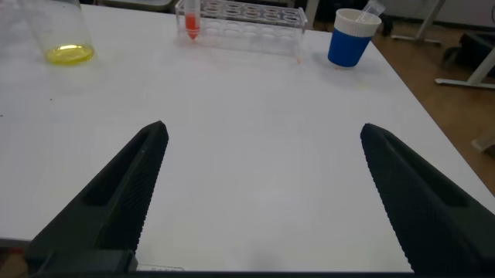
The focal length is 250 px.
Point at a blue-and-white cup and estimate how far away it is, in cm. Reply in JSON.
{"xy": [353, 34], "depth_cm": 43.1}
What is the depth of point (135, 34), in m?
0.516
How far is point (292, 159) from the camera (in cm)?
30.9
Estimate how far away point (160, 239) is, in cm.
22.5
